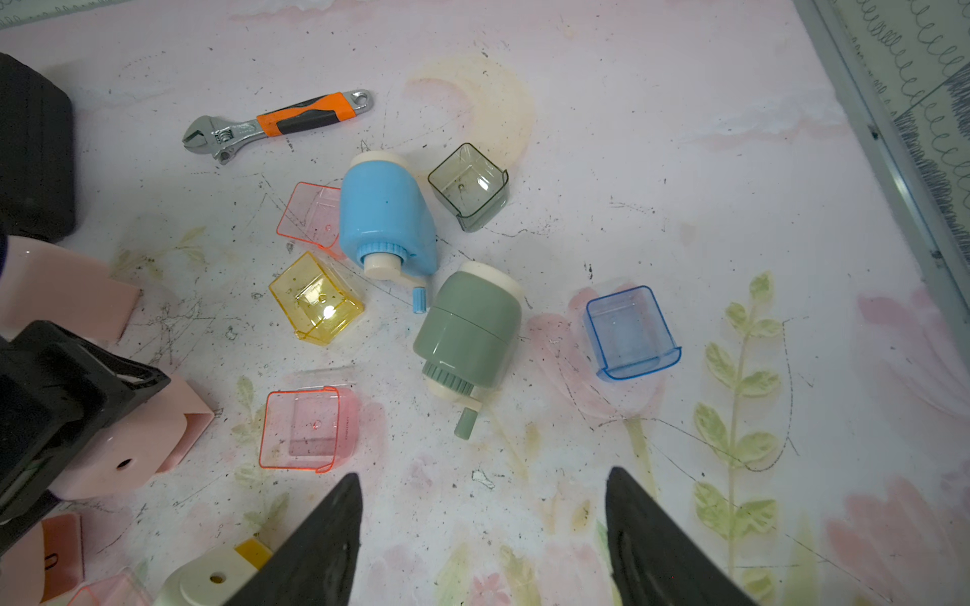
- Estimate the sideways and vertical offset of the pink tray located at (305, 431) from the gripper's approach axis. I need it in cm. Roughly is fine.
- Left 14 centimetres; down 13 centimetres
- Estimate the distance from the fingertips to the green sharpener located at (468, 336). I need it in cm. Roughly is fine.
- 11 centimetres
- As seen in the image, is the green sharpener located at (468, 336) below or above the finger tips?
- Above
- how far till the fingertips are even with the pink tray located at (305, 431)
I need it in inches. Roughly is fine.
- 5 inches
